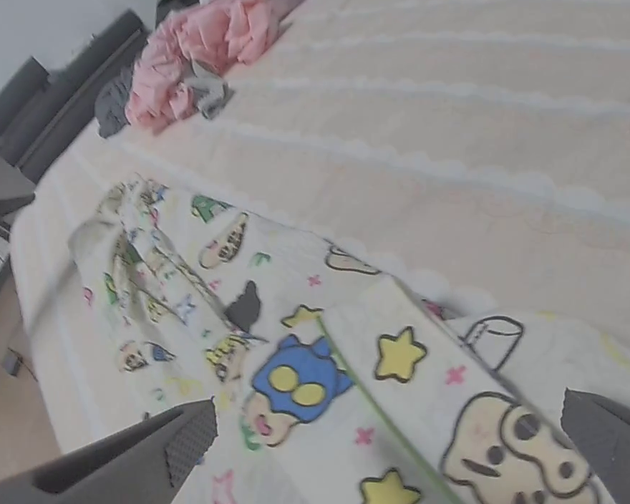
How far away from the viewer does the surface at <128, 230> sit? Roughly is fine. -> The range from the camera to the surface at <128, 230> is 37 cm.
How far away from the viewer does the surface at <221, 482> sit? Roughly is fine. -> The range from the camera to the surface at <221, 482> is 17 cm.
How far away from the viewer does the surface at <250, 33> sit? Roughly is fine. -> The range from the camera to the surface at <250, 33> is 51 cm.
